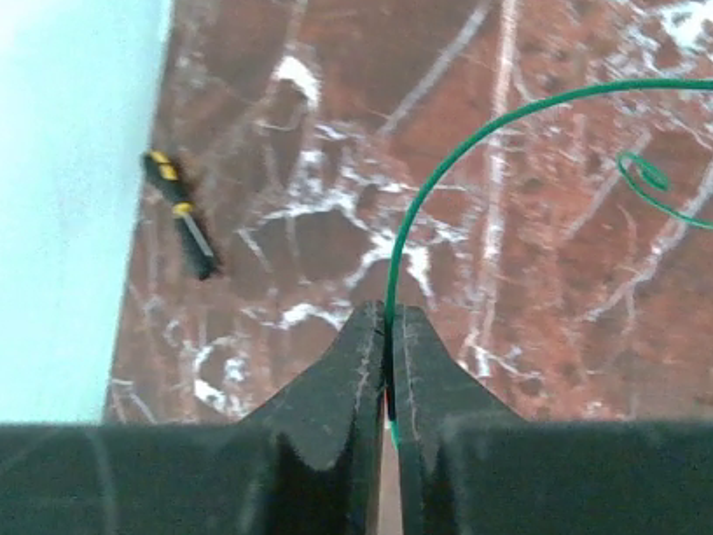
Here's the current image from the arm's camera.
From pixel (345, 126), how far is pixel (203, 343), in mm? Approx. 255 millimetres
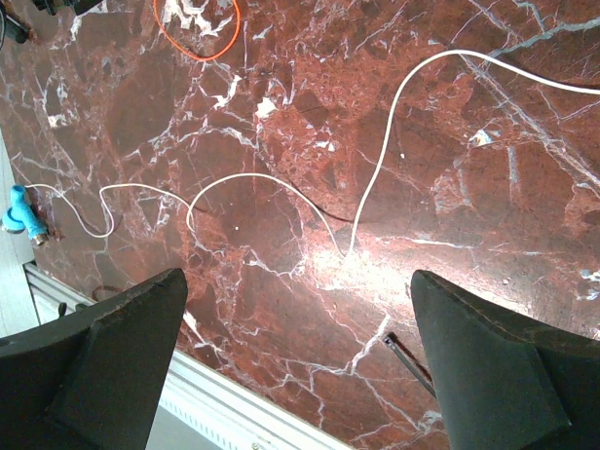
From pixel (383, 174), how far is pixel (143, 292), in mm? Approx. 207 millimetres
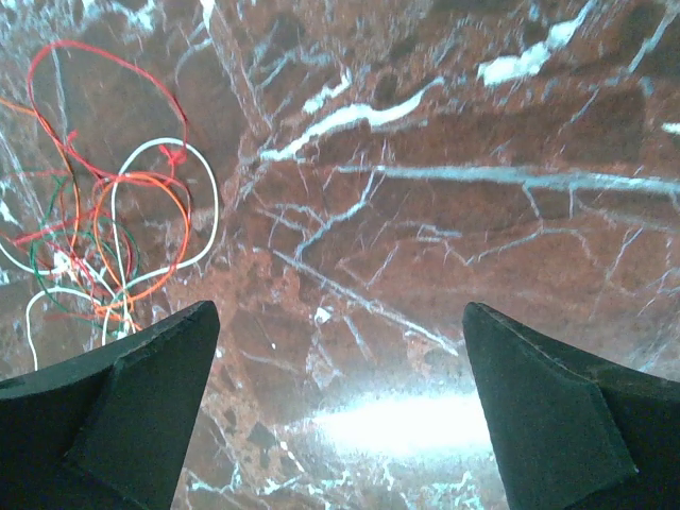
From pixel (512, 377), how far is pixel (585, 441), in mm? Approx. 29 millimetres
